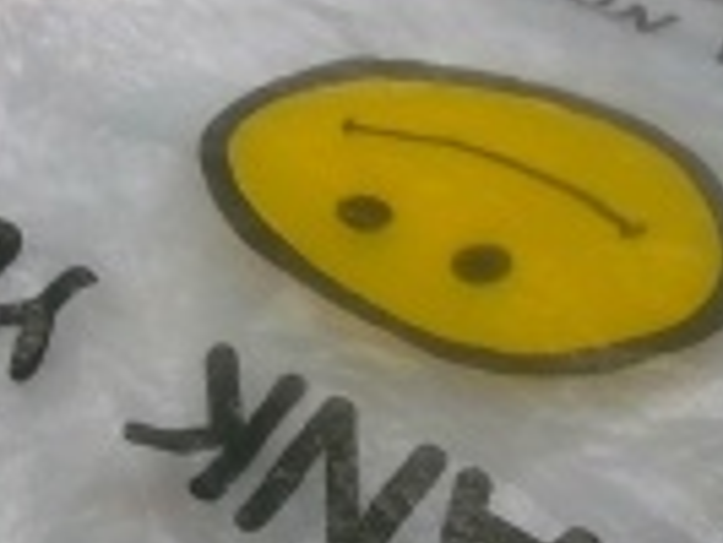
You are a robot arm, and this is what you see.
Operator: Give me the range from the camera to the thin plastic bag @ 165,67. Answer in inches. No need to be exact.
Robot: 11 in.
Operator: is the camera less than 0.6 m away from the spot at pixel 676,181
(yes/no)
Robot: Yes.
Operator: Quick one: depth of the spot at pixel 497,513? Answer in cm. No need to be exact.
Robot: 19 cm.
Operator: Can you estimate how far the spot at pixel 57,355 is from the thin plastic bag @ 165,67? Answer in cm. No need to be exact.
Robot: 9 cm.
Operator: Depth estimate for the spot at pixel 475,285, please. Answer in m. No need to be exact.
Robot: 0.22 m.
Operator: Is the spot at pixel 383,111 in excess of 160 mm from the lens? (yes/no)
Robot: Yes.
